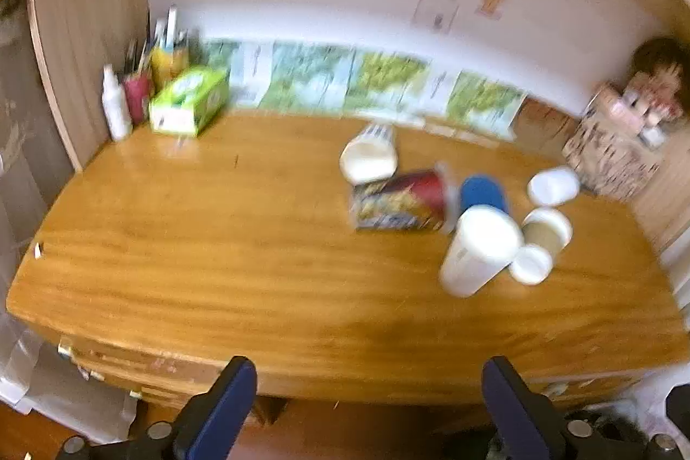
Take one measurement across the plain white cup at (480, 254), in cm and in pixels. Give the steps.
Real size ≈ 5.9 cm
Edge pixels: (452, 239), (503, 267)
Size in the image = √((503 − 452)² + (267 − 239)²) = 58 px
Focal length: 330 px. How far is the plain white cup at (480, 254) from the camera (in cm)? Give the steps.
Distance from the camera = focal length × real size / size in the image = 330 × 5.9 / 58 = 33.6 cm
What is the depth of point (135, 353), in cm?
28.2
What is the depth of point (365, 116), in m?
0.553
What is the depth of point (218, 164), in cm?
42.4
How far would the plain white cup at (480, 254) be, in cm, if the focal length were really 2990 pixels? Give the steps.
Distance from the camera = focal length × real size / size in the image = 2990 × 5.9 / 58 = 304.2 cm
